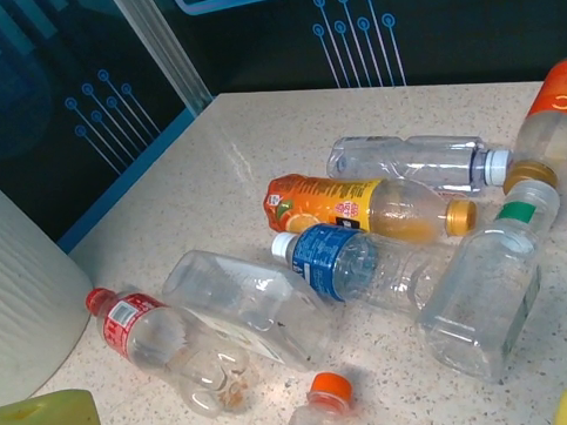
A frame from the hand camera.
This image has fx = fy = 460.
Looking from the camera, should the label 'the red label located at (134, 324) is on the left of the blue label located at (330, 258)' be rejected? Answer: No.
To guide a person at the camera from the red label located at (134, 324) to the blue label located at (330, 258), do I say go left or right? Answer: Right.
